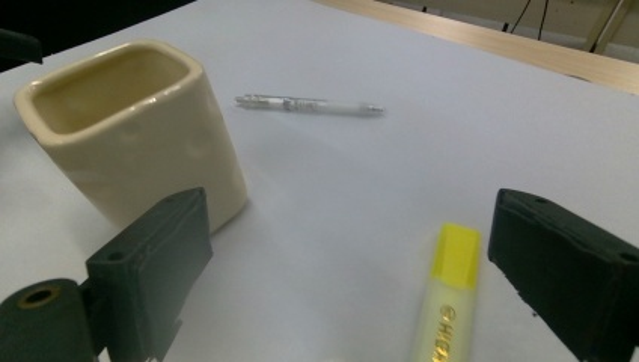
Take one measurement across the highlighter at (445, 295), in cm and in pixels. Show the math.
Physical span ≈ 2.6 cm
Opposite edges: (425, 291), (475, 301)
Span in pixels = √((475 - 425)² + (301 - 291)²) = 51 px
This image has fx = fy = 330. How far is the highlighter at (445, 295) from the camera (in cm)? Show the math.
Depth = focal length · physical span / span in pixels = 330 · 2.6 / 51 = 16.8 cm
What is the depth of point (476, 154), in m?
0.254
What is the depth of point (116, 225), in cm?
17.9
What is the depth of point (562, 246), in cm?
6.9
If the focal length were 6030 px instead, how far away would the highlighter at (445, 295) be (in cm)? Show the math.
Depth = focal length · physical span / span in pixels = 6030 · 2.6 / 51 = 307.4 cm
